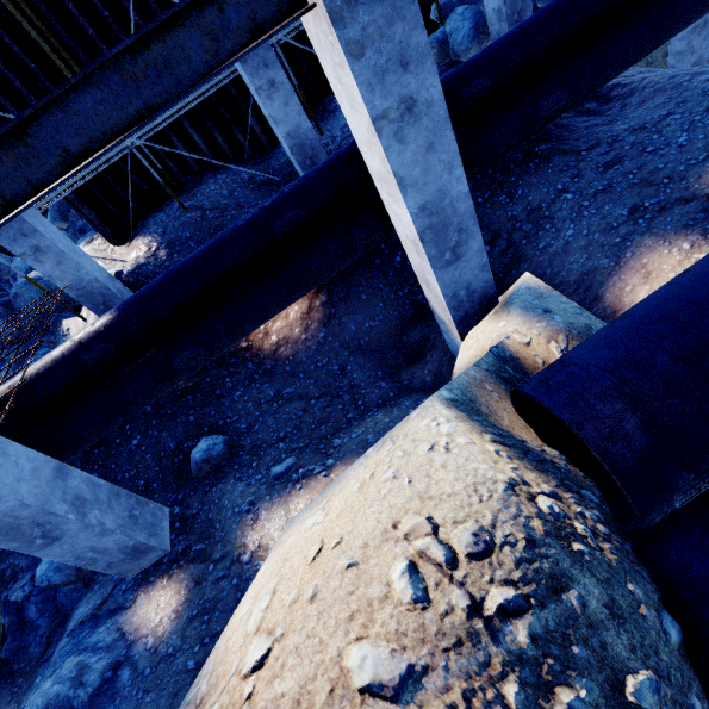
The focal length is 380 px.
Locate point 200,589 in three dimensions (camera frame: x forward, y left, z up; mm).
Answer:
(4741, 1866, -2850)

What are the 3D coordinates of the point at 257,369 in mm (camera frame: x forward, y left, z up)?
(7405, 1858, -290)

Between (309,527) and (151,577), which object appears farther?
(151,577)

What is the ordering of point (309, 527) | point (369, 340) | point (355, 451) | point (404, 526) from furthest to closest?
1. point (369, 340)
2. point (355, 451)
3. point (309, 527)
4. point (404, 526)

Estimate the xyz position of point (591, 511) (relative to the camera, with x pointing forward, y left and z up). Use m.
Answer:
(1.80, -1.12, -0.74)

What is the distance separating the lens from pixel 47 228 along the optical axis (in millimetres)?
6806

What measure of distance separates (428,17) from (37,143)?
40.6 feet

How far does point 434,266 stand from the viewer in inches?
150

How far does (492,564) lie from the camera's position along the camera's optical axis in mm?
1169

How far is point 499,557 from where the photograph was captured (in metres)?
1.18

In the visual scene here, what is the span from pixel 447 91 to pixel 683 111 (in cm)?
352

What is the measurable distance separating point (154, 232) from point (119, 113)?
830 cm

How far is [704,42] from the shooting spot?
794 cm

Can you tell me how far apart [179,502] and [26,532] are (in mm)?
2626

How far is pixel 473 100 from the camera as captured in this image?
533cm

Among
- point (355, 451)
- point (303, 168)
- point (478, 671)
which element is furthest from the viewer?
point (303, 168)

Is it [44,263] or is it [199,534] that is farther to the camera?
[44,263]

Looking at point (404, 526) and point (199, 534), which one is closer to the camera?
point (404, 526)

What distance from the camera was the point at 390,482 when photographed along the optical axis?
59.2 inches

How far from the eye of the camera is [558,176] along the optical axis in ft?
18.8

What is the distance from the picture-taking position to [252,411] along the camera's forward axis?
694cm

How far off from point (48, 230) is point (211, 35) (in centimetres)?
628

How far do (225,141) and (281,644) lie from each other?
477 inches
